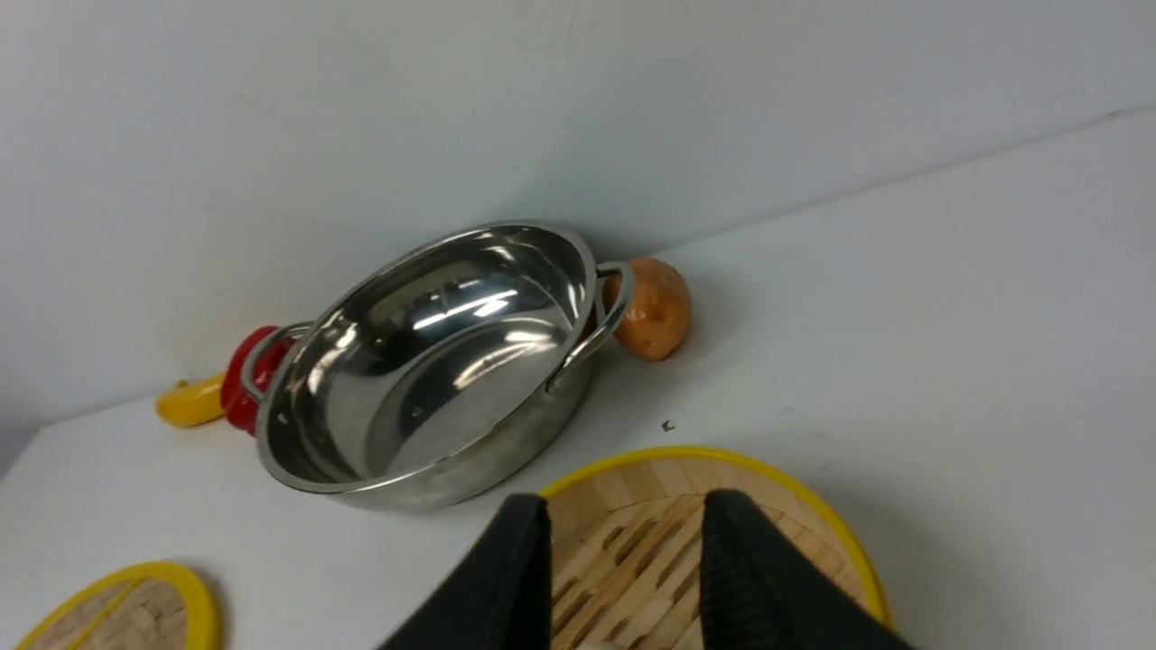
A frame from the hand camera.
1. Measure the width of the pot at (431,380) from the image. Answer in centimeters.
27.3 cm
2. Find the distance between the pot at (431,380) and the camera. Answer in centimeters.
71.4 cm
